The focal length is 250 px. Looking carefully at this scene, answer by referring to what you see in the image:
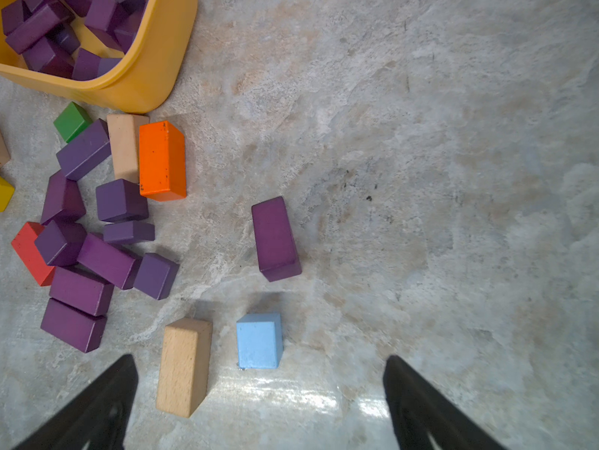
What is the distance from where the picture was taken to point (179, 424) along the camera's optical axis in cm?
22.2

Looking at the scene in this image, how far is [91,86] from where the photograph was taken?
7.04 inches

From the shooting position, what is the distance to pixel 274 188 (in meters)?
0.24

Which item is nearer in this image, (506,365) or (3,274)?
(506,365)

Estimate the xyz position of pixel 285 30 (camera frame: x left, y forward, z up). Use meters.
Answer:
(0.016, 0.253, 0.180)

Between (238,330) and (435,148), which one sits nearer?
(238,330)

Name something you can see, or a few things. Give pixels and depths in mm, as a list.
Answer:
- marbled tabletop (428, 156): 231 mm
- short tan bar (185, 366): 198 mm
- lone purple bar (275, 239): 214 mm
- pale blue cube (258, 342): 197 mm

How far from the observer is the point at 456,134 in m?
0.23

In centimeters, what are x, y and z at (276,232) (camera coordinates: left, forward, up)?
(2.1, 21.4, -0.6)

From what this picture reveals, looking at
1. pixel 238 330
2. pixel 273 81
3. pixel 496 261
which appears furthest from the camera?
pixel 273 81

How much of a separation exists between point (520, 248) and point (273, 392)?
22.7 centimetres

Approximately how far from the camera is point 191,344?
0.20 m

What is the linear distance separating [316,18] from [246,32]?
0.07 metres

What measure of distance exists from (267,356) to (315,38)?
0.895 feet

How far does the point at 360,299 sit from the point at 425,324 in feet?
0.17

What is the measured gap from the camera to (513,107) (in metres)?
0.23

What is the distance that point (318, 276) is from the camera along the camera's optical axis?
0.23 m

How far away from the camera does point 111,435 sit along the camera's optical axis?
7.5 centimetres
